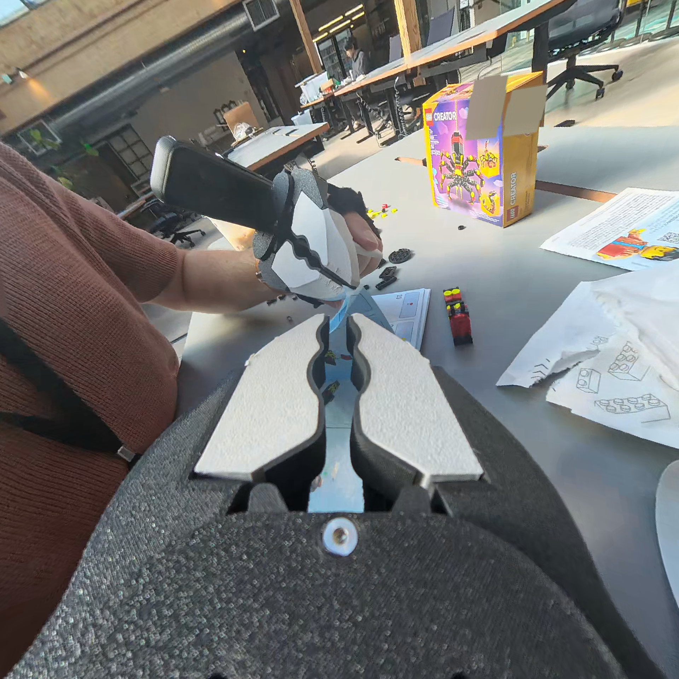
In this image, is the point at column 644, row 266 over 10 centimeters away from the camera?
Yes.
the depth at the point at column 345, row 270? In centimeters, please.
16.5 centimeters from the camera.
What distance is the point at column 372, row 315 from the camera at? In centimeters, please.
Looks like 18.8 centimeters.
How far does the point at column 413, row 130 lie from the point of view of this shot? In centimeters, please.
Roughly 360.3 centimeters from the viewpoint.
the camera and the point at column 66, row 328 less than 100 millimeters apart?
No.
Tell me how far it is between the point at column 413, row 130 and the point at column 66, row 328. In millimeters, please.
Roughly 4420 millimeters.
